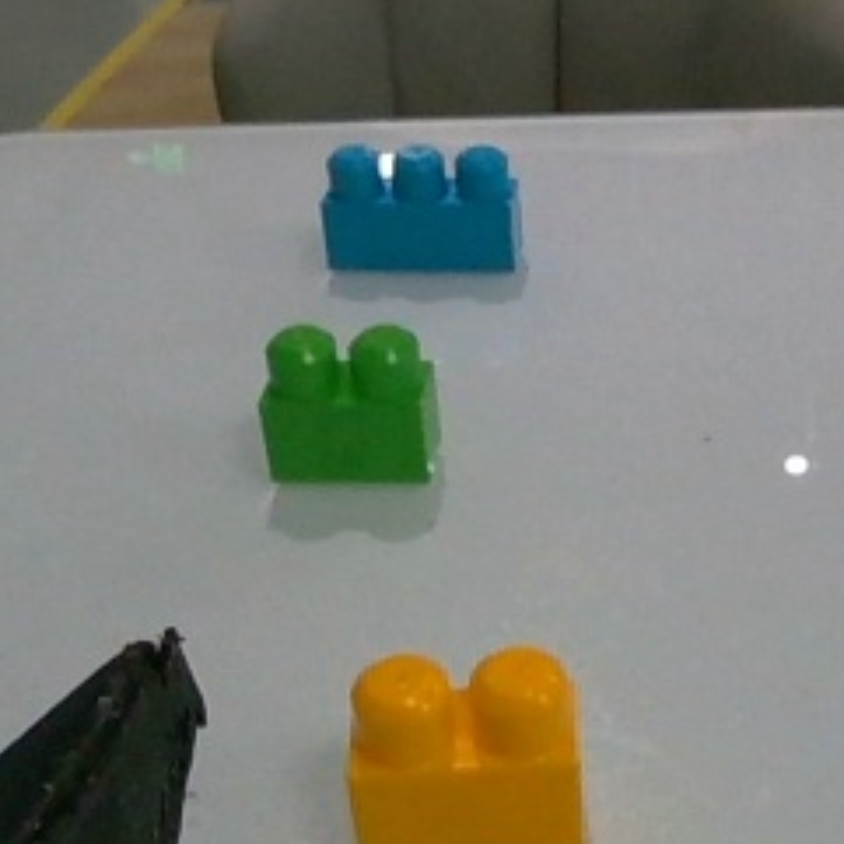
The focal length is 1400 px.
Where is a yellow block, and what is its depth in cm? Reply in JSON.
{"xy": [467, 758], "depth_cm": 37.4}
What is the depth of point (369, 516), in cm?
53.4
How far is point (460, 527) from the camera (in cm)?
52.8
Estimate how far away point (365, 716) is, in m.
0.372
